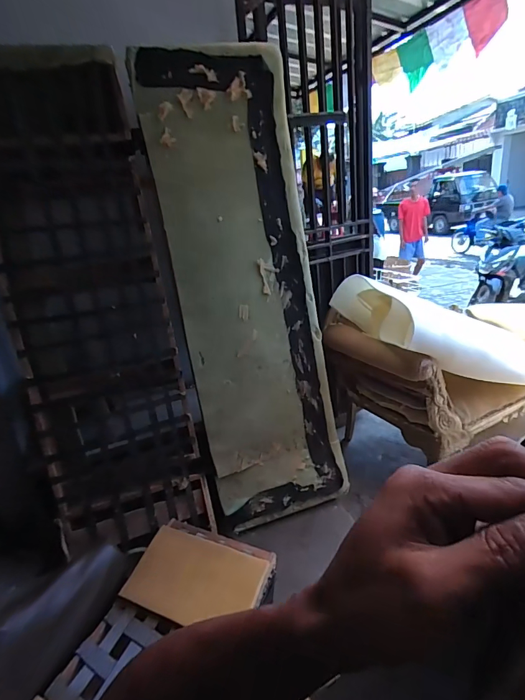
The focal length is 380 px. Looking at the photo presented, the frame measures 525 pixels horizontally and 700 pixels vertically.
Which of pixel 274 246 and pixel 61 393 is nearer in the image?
pixel 61 393

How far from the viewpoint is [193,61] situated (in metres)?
1.365

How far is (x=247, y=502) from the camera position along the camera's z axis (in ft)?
5.042

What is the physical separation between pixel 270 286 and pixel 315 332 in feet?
0.902

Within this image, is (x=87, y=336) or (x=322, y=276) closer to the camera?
(x=87, y=336)

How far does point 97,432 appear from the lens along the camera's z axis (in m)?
1.442

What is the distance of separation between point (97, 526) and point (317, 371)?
3.415ft

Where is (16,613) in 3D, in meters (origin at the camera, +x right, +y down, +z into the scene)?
(-0.657, 0.705, 1.027)

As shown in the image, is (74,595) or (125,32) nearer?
(74,595)

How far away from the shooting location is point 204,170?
144.9 centimetres

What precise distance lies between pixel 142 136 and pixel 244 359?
2.943ft

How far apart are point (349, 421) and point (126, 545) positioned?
1328 mm

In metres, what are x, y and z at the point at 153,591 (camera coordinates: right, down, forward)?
(-0.347, 0.773, 1.231)

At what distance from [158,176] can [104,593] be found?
4.651 ft

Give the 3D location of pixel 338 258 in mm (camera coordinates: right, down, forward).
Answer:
(406, -492, 2064)

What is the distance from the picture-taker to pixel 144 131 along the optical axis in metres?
1.371

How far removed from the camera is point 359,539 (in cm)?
18.2

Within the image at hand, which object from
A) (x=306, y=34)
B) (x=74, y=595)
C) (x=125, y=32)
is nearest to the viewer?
(x=74, y=595)

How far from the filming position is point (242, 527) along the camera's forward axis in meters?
1.528

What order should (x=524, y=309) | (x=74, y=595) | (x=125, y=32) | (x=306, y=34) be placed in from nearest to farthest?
(x=74, y=595) → (x=125, y=32) → (x=306, y=34) → (x=524, y=309)

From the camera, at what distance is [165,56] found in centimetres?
134.6

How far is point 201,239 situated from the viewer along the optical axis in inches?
57.12

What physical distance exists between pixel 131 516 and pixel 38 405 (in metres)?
0.529
